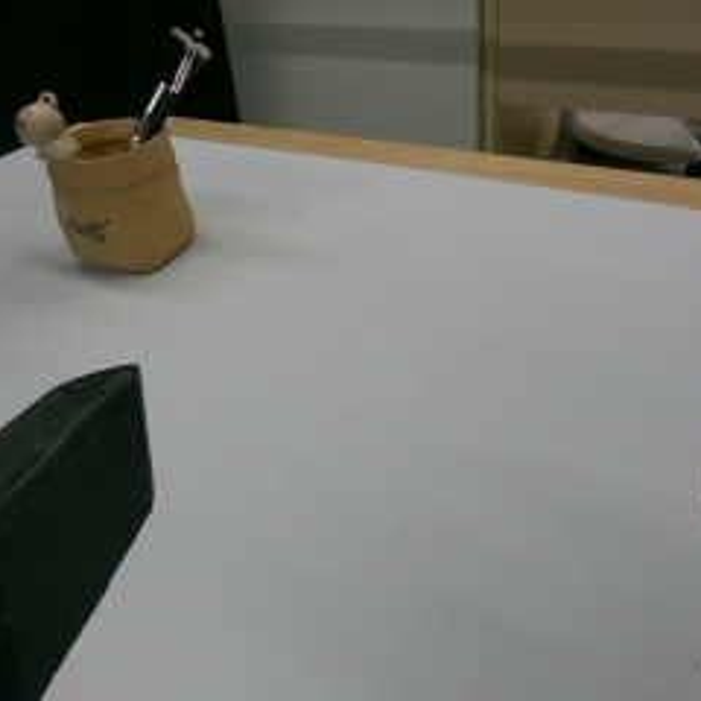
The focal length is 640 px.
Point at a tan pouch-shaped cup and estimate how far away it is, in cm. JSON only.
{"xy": [121, 205], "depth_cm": 37.5}
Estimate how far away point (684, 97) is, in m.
1.316
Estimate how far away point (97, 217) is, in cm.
37.8
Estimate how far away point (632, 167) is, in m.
1.892
